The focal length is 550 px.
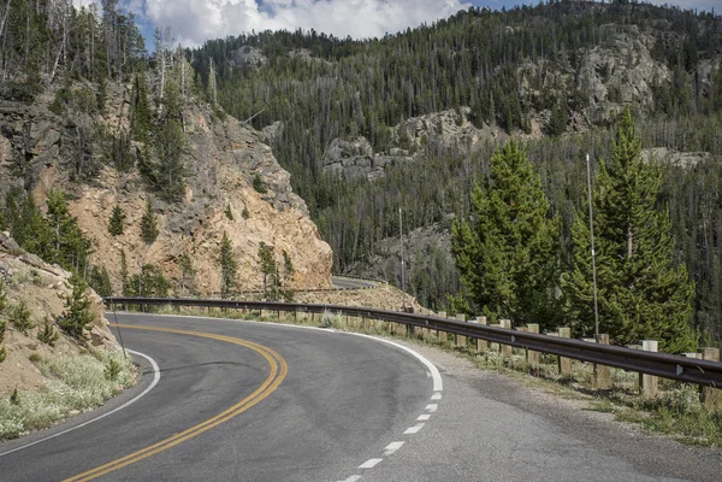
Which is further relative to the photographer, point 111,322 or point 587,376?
point 111,322

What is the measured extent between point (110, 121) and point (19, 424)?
180ft

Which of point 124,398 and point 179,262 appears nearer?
point 124,398

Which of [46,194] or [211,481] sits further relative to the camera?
[46,194]

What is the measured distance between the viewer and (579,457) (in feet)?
18.6

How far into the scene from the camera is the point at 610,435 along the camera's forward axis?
21.6 ft

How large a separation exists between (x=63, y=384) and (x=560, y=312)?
2812 centimetres

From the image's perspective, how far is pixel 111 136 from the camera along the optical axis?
53750 mm

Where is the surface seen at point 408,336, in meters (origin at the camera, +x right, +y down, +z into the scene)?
(1.59, 3.20, 18.48)

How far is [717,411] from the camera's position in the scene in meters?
7.02

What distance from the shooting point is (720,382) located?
22.5 feet

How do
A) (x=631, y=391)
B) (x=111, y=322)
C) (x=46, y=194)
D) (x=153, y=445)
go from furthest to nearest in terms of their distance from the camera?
(x=46, y=194) → (x=111, y=322) → (x=631, y=391) → (x=153, y=445)

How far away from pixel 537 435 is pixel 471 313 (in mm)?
31845

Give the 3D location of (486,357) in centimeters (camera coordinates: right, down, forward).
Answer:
(301, 278, 1323)

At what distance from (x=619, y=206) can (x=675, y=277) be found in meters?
5.07

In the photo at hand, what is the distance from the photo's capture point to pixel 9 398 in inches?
386

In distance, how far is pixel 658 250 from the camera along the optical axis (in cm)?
3189

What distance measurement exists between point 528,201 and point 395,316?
666 inches

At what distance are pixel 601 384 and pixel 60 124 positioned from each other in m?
53.8

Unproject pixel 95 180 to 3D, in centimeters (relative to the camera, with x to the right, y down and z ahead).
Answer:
(-2371, -543, 4934)

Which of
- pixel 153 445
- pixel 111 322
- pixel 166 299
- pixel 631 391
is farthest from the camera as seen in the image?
pixel 166 299

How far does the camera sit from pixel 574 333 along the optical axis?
119 ft

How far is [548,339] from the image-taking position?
35.5 feet
